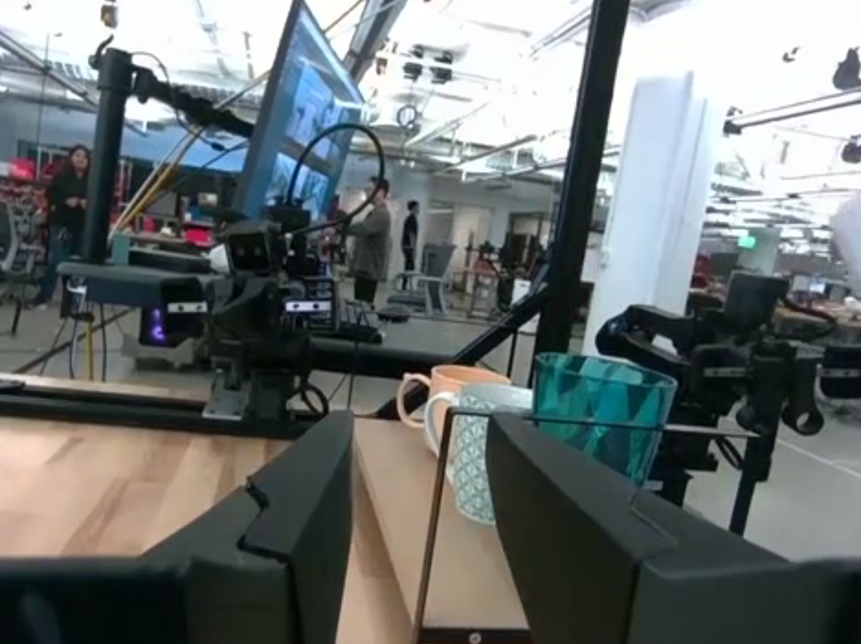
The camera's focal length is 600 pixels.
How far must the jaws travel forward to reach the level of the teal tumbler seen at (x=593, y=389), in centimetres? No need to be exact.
The teal tumbler seen at (x=593, y=389) is 23 centimetres ahead.

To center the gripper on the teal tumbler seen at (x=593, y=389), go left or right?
I'm going with right.

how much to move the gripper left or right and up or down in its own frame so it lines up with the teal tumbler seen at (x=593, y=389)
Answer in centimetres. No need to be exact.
The sideways and vertical offset from the gripper's axis to the teal tumbler seen at (x=593, y=389) is 13 centimetres to the right and 10 centimetres down.

